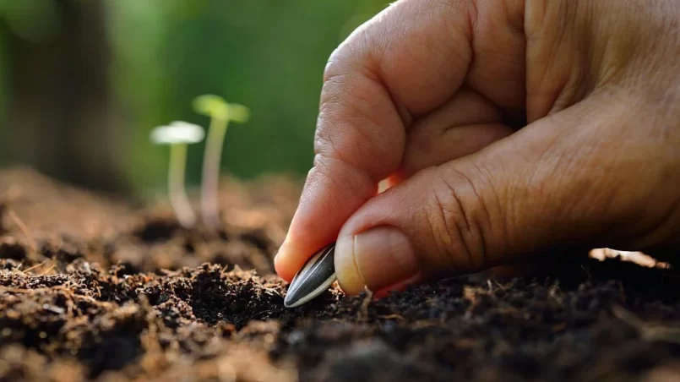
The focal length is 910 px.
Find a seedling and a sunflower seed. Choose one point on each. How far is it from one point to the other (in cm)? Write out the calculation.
Seedling: at (215, 149), depth ≈ 31.2 cm
Sunflower seed: at (312, 278), depth ≈ 16.7 cm
Offset in the image plane ≈ 4.9 cm
Depth offset = 31.2 - 16.7 = 14.5 cm
Total distance = √(offset in the image plane² + depth offset²) = √(4.9² + 14.5²) = 15.3 cm
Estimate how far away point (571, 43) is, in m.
0.167
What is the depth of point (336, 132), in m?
0.191
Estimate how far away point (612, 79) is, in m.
0.156
